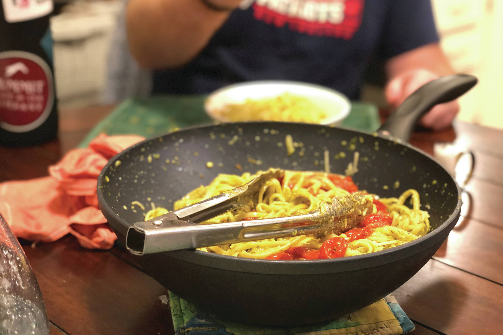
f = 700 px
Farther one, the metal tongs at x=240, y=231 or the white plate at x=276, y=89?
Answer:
the white plate
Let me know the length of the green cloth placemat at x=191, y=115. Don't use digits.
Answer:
forty-three centimetres
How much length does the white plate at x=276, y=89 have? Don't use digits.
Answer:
twenty centimetres
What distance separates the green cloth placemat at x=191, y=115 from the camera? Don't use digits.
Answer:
one hundred one centimetres
